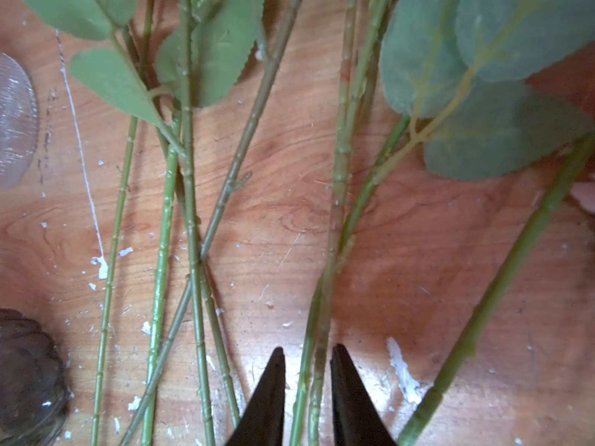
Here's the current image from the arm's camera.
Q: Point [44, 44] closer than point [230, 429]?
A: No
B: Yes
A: A: No
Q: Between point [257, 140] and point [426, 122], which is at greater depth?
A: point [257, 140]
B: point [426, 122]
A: A: point [257, 140]
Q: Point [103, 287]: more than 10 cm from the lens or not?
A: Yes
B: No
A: A: Yes
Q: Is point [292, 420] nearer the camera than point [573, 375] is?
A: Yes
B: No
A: B: No
